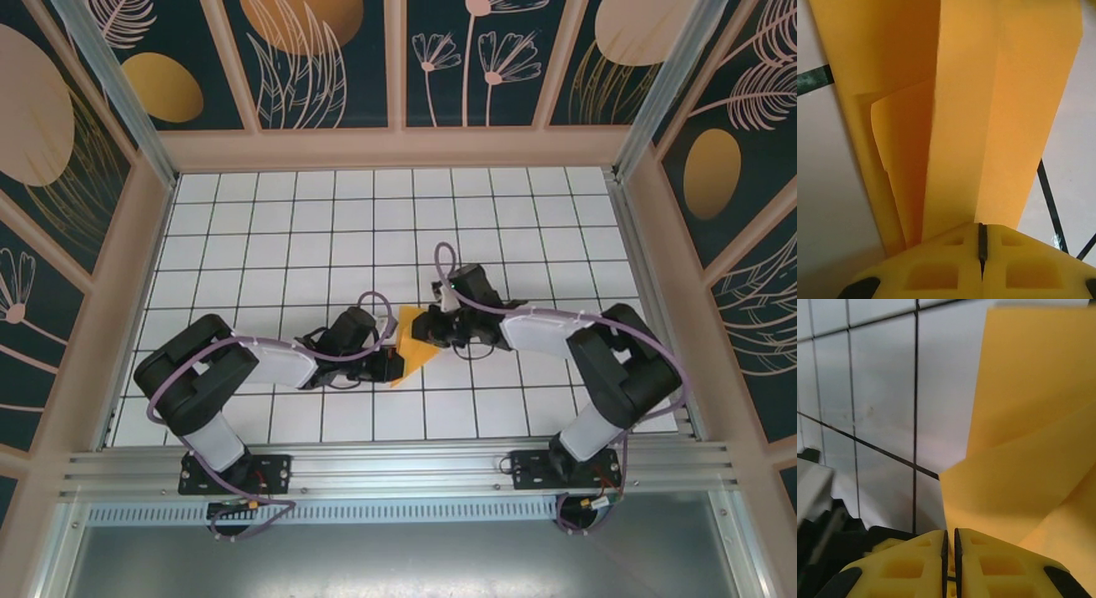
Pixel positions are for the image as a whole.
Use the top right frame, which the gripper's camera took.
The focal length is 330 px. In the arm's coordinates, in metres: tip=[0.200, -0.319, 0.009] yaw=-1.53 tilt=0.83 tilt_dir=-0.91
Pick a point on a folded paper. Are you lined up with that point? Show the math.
Folded paper: pixel (995, 68)
Spot straight below the gripper: (972, 237)
Error right in the picture ≈ 0.003 m
Error up in the picture ≈ 0.049 m
Picture right, in the arm's axes = (cos(yaw), sin(yaw)) = (cos(-1.53), sin(-1.53)) = (0.041, -0.999)
Picture up, in the arm's axes = (-sin(yaw), cos(yaw)) = (0.999, 0.041)
Move = error right · picture right + error up · picture up = 0.003 · (0.041, -0.999) + 0.049 · (0.999, 0.041) = (0.049, -0.001) m
Target = tip + move = (0.200, -0.319) + (0.049, -0.001) = (0.249, -0.320) m
Length of the move = √(0.049² + (-0.001)²) = 0.049 m
Lined up (within 0.02 m)? 0.049 ≥ 0.02, so no
